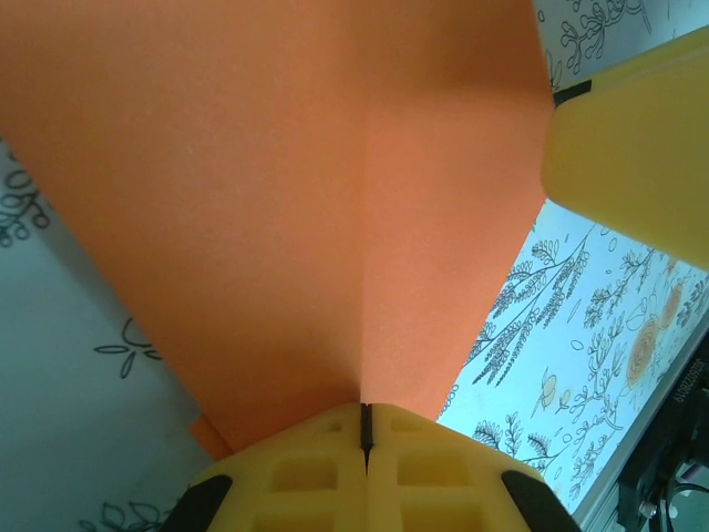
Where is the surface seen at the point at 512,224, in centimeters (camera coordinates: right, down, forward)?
(4.1, -1.1, 11.6)

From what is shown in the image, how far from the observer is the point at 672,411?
0.957 ft

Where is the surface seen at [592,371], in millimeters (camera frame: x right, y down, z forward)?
(103, 46, 189)

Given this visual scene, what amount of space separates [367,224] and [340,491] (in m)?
0.046

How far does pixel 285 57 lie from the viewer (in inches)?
2.57

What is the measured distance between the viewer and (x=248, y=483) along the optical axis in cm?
6.2

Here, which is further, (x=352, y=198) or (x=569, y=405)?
(x=569, y=405)

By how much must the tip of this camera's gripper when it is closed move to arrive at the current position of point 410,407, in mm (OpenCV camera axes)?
(11, 0, 12)

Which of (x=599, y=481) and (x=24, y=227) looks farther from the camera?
(x=599, y=481)

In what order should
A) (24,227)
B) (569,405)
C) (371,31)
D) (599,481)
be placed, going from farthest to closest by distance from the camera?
(599,481) > (569,405) > (371,31) > (24,227)

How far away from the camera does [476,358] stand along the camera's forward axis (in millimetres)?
124

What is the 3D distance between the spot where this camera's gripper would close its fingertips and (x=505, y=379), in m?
0.064

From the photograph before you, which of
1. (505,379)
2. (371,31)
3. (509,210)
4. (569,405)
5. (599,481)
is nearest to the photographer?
(371,31)

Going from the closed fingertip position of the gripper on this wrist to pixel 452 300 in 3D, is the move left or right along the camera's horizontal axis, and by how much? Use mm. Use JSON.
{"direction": "right", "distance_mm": 21}

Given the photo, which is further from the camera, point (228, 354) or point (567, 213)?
point (567, 213)

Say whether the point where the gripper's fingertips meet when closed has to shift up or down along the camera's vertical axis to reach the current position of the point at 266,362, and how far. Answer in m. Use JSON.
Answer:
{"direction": "up", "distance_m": 0.018}

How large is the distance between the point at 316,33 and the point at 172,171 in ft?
0.103

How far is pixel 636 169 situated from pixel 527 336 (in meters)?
0.092

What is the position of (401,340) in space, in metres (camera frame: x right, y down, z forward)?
(0.010, 0.017, 0.097)

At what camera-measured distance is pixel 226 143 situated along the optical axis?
0.205ft

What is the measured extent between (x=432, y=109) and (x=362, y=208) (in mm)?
26

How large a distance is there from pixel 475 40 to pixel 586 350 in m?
0.139

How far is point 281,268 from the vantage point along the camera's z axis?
0.073 meters

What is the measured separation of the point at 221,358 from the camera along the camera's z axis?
0.070 m

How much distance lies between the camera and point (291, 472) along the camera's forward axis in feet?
0.236

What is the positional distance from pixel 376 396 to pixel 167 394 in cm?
4.6

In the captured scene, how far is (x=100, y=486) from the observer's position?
64mm
